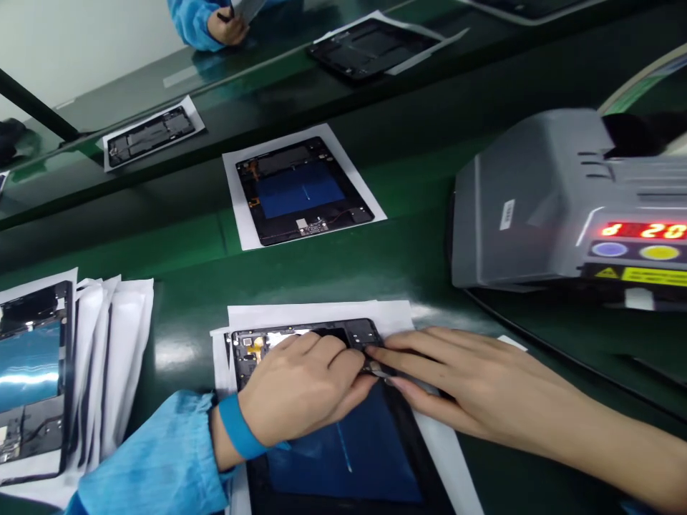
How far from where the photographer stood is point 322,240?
1.079 feet

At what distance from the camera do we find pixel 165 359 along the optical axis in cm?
23.9

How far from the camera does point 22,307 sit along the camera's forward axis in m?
0.174

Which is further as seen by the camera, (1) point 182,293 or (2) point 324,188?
(2) point 324,188

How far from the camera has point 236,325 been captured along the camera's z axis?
253 millimetres

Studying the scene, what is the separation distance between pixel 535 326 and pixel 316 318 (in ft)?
0.630

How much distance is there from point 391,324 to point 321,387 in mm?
123

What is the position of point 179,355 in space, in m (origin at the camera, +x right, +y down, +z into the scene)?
(-0.198, 0.171, 0.242)

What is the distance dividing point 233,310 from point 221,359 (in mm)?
78

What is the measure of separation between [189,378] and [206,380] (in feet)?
0.081

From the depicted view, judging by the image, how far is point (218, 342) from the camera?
0.815ft

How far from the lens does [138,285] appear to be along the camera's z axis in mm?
260

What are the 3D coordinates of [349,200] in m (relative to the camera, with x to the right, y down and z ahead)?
(0.006, -0.107, 0.361)

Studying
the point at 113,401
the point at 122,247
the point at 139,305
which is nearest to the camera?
the point at 113,401

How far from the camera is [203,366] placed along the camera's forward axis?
0.787 feet

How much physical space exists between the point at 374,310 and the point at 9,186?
1.213m

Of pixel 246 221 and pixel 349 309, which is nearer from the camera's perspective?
pixel 349 309

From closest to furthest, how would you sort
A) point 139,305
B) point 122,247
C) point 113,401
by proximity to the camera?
point 113,401 < point 139,305 < point 122,247

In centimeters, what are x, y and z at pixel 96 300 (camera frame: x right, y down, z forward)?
(-31.0, 7.7, 20.7)

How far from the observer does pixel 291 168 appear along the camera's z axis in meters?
0.388

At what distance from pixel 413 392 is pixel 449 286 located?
0.146 metres

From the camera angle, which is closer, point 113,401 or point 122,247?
point 113,401

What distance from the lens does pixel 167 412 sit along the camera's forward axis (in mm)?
167
